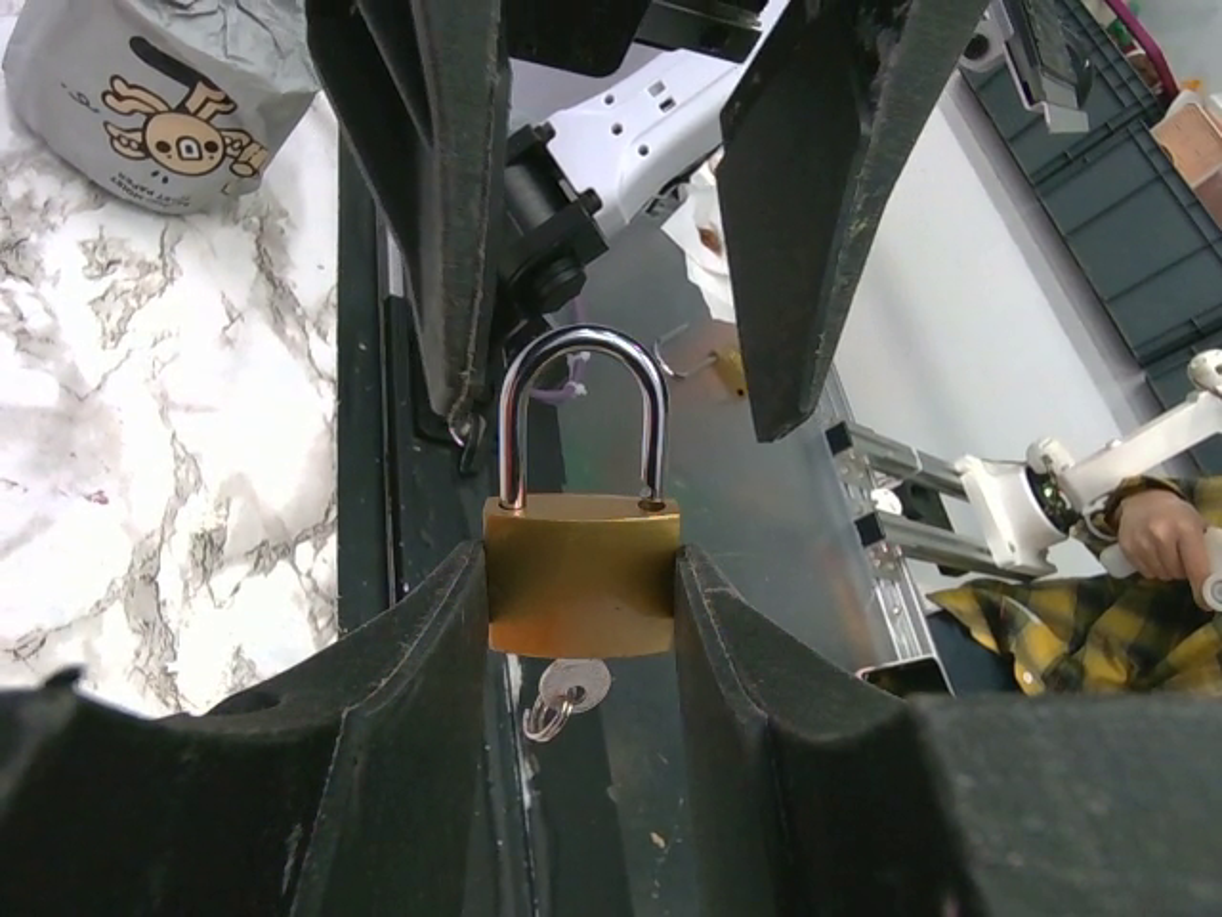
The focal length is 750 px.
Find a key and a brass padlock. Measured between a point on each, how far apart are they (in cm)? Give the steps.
Key: pixel (566, 679), depth ~ 15.4 cm
Brass padlock: pixel (579, 562), depth ~ 13.9 cm
Gap across the image ~ 2.6 cm
Depth gap = 15.4 - 13.9 = 1.5 cm
Straight-line distance = sqrt(gap across the image**2 + depth gap**2) = sqrt(2.6**2 + 1.5**2) = 3.0 cm
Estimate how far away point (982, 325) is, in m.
2.404
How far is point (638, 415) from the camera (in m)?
0.620
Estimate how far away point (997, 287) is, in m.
2.395
